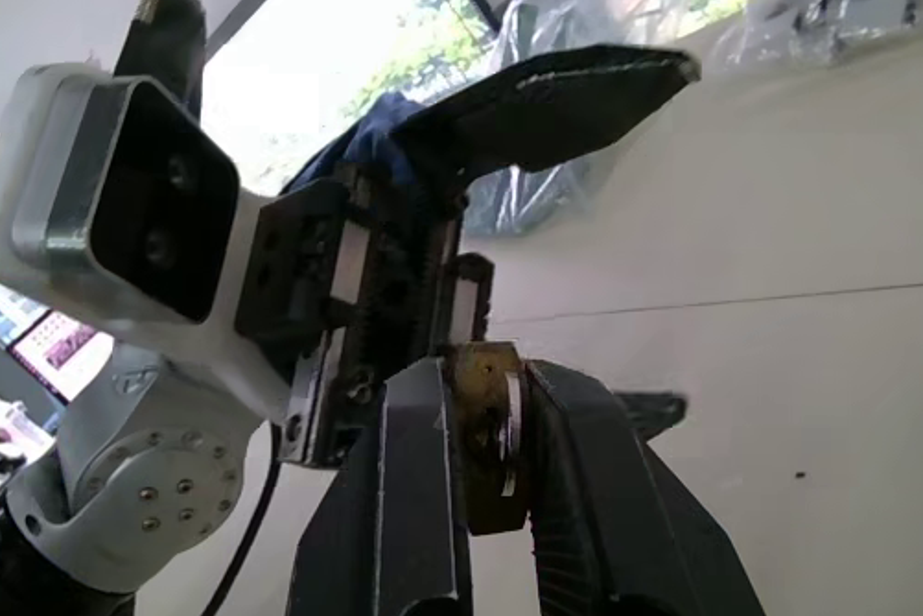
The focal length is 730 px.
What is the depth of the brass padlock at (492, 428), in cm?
9.7
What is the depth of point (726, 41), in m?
0.467
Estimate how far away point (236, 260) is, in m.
0.167
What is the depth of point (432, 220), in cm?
17.5
